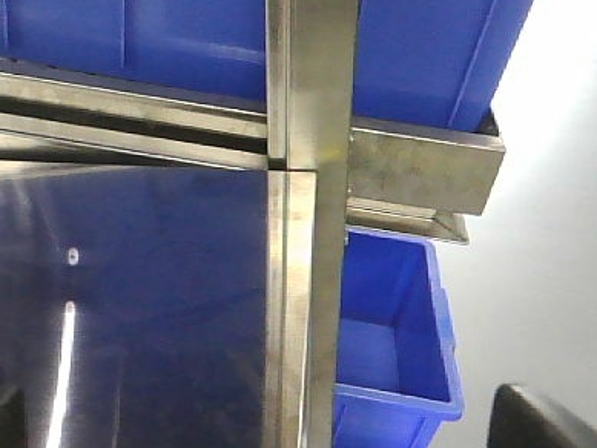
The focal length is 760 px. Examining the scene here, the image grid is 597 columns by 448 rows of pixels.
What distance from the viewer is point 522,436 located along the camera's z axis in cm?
9.9

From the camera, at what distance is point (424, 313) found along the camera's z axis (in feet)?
3.757

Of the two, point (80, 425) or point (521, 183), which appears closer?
point (80, 425)

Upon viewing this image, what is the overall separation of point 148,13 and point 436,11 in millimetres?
236

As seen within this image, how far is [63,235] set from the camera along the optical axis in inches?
21.01

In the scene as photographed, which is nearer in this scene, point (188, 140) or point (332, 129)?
point (332, 129)

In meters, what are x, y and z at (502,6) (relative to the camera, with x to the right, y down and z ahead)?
(0.161, -0.172, 0.620)

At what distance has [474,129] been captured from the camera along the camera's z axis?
2.244 ft

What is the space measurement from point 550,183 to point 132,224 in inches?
64.80

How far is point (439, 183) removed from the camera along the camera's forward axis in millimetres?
665

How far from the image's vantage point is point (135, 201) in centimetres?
56.8

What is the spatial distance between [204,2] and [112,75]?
11.1 cm

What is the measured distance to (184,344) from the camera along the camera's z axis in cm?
44.7

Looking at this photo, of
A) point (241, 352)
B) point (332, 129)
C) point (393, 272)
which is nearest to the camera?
point (241, 352)

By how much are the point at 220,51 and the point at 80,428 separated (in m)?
0.367

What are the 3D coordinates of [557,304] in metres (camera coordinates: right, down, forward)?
(0.544, 0.171, 1.631)

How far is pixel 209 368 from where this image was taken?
0.432 metres

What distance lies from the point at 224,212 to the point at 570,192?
62.50 inches

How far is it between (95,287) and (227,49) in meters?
0.259

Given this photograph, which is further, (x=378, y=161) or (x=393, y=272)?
(x=393, y=272)

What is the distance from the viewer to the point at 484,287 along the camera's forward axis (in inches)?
65.84

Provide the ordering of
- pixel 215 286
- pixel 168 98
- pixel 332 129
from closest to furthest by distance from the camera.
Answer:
pixel 215 286 < pixel 332 129 < pixel 168 98

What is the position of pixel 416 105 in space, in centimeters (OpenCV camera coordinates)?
(10.2, -10.4, 67.3)
